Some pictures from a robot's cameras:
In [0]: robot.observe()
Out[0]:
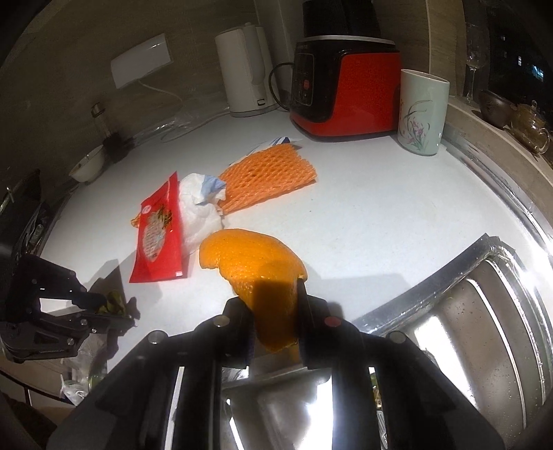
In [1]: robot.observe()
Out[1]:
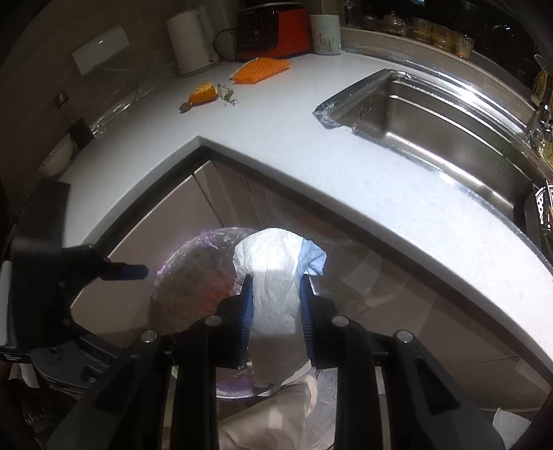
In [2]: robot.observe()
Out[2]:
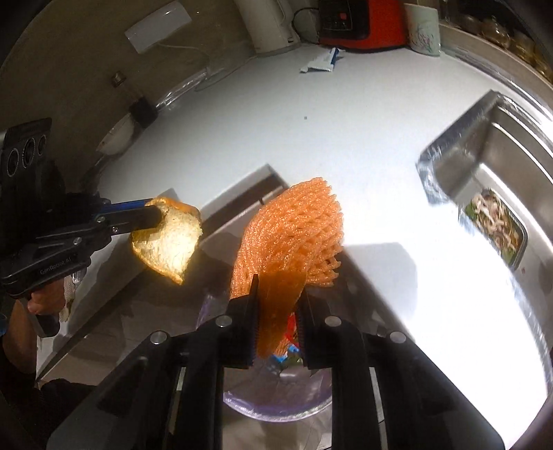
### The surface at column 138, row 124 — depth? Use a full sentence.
The distance between the camera and the surface at column 138, row 124 comes out to 51.3 cm.

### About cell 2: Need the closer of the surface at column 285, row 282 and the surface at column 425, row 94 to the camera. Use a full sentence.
Between the surface at column 285, row 282 and the surface at column 425, row 94, the lens is nearest to the surface at column 285, row 282.

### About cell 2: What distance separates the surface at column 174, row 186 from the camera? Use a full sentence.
The photo places the surface at column 174, row 186 at a depth of 27.6 cm.

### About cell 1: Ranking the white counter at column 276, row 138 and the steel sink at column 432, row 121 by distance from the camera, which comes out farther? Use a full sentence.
Comparing the white counter at column 276, row 138 with the steel sink at column 432, row 121, the object at greater depth is the steel sink.

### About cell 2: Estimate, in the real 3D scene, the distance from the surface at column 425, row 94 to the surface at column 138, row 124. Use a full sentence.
The surface at column 138, row 124 lies at a distance from the surface at column 425, row 94 of about 73.6 cm.

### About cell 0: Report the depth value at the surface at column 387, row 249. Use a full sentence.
The distance between the camera and the surface at column 387, row 249 comes out to 19.0 cm.

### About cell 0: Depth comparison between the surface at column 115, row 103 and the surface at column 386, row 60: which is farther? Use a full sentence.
Comparing the surface at column 386, row 60 and the surface at column 115, row 103, the more distant object is the surface at column 115, row 103.

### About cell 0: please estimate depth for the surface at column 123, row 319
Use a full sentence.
The surface at column 123, row 319 lies at roughly 16.4 cm from the camera.

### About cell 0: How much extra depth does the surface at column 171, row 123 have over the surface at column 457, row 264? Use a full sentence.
Relative to the camera, the surface at column 171, row 123 is deeper than the surface at column 457, row 264 by 41.9 cm.

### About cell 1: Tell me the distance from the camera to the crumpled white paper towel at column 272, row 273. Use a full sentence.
The crumpled white paper towel at column 272, row 273 sits 11.9 cm from the camera.

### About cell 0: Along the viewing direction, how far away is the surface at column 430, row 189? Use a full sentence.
The z-distance from the camera to the surface at column 430, row 189 is 23.2 cm.

